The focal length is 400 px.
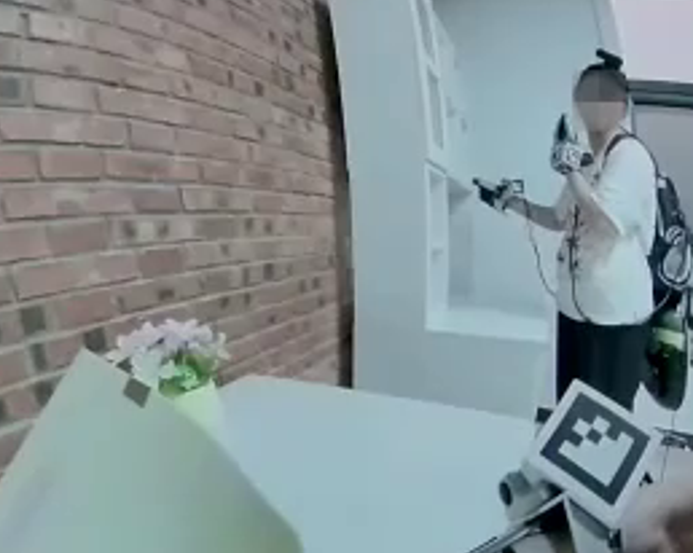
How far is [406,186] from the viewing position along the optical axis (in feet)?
4.217

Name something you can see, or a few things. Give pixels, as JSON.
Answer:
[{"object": "person", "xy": [603, 232]}, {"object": "raised leaf", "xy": [154, 503]}]

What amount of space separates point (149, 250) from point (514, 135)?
2136 millimetres

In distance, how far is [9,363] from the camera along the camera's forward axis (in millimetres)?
423

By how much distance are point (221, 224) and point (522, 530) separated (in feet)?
2.673

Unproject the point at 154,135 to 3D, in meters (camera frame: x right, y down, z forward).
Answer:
(-0.335, -0.280, 0.712)

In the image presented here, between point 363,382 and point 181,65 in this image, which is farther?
point 363,382

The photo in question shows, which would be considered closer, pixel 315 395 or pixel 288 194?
pixel 315 395

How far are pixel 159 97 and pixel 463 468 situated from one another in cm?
80.6

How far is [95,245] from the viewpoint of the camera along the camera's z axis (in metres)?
0.579

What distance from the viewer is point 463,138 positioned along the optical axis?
200.2cm

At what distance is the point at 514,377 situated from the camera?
1.189 meters

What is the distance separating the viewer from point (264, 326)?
1.023 metres

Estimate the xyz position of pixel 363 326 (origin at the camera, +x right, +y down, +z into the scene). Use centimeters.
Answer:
(5.9, 15.9, 136.2)

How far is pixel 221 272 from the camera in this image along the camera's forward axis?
0.871m

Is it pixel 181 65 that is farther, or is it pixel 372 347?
pixel 372 347

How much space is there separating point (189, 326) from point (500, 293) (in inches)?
80.03

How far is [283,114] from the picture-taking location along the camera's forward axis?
3.720ft
